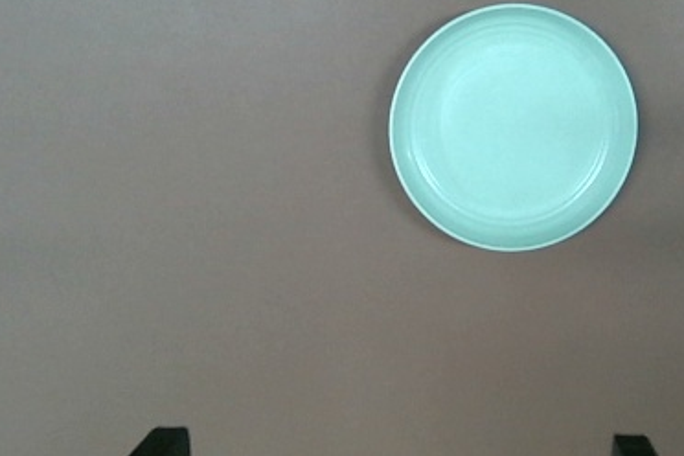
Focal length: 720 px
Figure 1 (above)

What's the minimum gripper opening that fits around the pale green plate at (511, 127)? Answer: 20.0cm
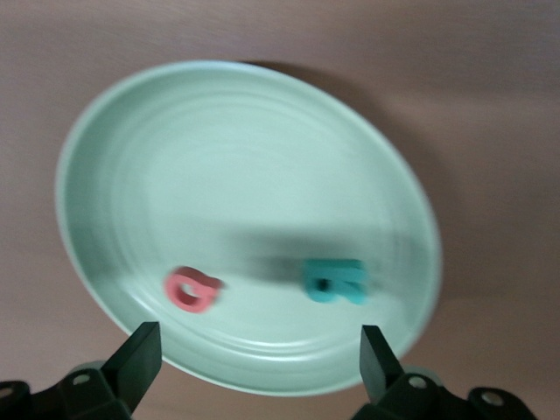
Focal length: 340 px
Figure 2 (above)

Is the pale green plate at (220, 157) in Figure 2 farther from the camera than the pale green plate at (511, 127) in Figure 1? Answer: No
